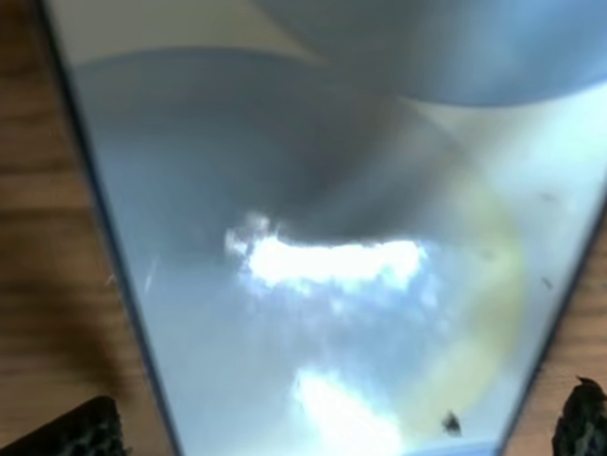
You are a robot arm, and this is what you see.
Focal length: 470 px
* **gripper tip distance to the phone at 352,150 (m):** 0.058
